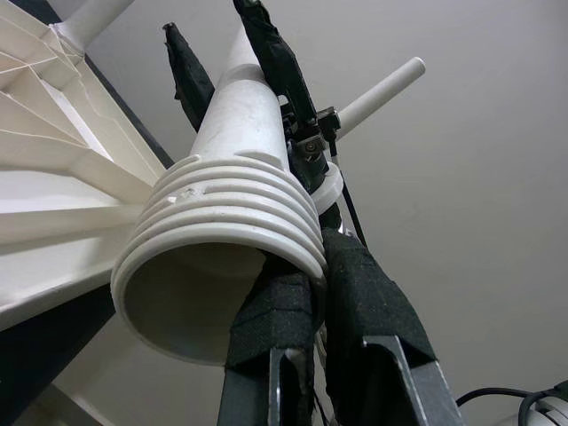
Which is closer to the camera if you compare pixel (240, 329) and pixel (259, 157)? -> pixel (240, 329)
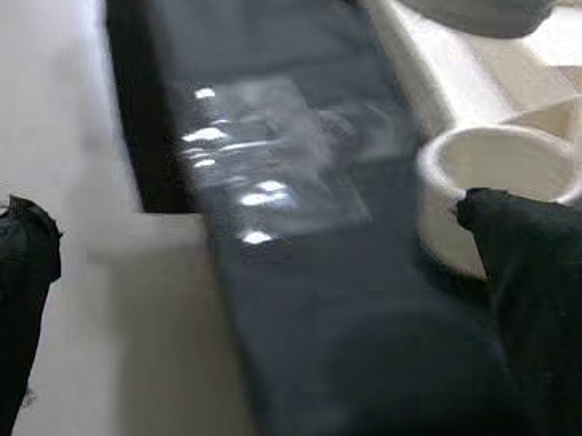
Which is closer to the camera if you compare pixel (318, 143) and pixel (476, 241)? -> pixel (476, 241)
